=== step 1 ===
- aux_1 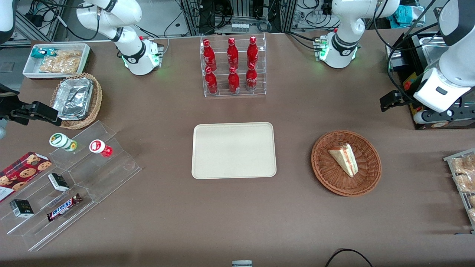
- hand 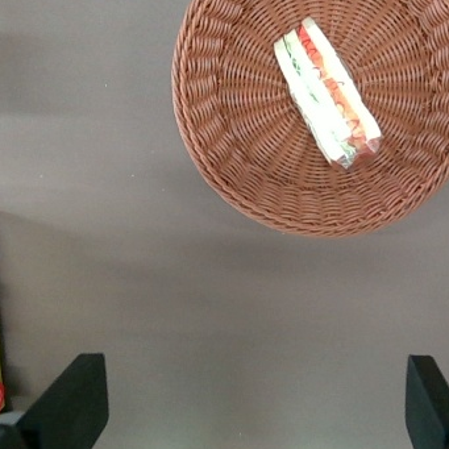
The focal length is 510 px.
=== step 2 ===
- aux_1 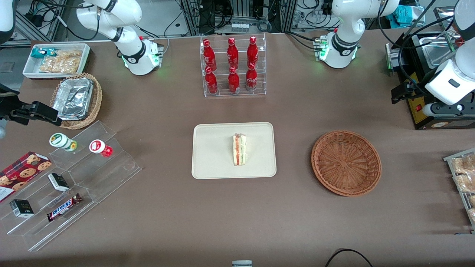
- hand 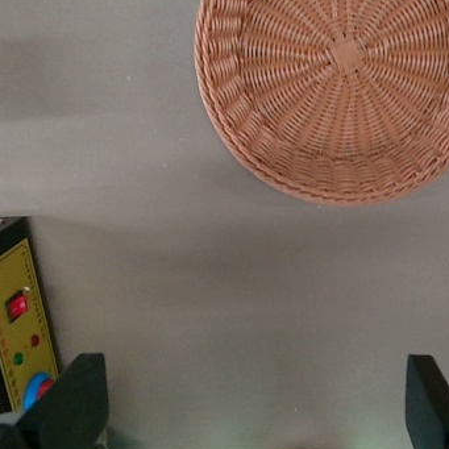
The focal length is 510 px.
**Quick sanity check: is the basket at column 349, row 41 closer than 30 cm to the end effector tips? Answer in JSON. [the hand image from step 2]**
{"estimate": false}

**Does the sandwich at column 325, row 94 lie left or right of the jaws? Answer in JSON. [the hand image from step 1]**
{"estimate": "right"}

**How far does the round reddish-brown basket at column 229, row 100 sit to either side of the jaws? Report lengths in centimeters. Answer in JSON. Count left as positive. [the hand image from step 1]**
{"left_cm": 5.6}

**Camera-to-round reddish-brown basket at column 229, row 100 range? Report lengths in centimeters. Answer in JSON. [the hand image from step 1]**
{"estimate_cm": 52.6}

